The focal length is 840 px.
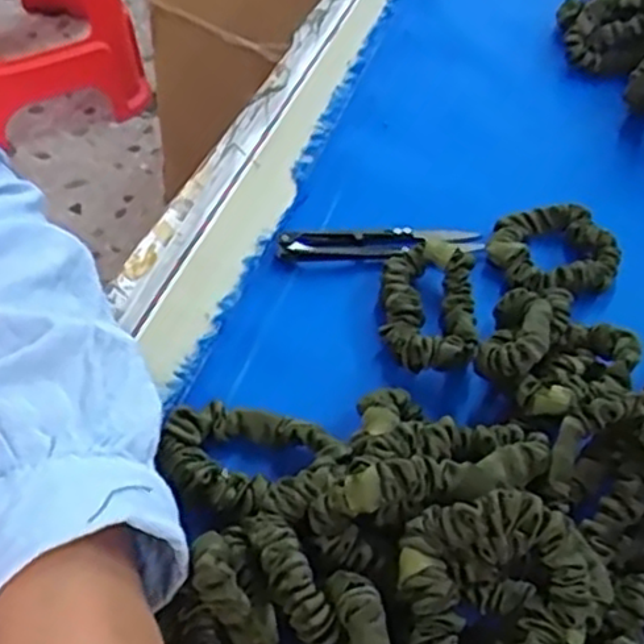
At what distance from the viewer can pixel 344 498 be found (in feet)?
0.893

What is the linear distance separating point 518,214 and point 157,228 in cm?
18.1

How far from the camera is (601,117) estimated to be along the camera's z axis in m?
0.499

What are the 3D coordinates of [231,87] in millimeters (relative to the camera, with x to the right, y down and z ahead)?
(-114, -297, 1087)

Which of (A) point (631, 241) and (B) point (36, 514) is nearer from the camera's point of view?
(B) point (36, 514)

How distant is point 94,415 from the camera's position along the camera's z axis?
0.274 m

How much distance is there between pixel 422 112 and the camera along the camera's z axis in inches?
19.32

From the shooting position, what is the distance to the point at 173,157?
124.9 centimetres

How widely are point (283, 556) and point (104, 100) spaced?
1.391 m

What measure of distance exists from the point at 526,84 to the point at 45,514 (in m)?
0.401

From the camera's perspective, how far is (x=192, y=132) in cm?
118.8

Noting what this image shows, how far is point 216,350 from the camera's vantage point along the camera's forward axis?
0.368 meters

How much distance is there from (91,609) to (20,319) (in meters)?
0.106

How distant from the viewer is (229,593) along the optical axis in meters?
0.246

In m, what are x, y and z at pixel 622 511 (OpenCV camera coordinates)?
(0.112, 0.070, 0.304)

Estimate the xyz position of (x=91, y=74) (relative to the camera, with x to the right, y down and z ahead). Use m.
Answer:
(-0.400, -0.430, 1.505)

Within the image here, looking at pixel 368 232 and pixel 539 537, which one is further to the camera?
pixel 368 232

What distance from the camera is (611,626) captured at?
280mm

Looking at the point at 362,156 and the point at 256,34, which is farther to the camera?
the point at 256,34

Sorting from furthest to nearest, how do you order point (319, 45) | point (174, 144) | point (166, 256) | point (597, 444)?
point (174, 144) > point (319, 45) > point (166, 256) > point (597, 444)

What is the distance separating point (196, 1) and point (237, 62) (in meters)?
0.081

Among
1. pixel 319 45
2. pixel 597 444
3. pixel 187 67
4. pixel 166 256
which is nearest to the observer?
pixel 597 444

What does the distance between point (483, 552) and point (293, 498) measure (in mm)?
67
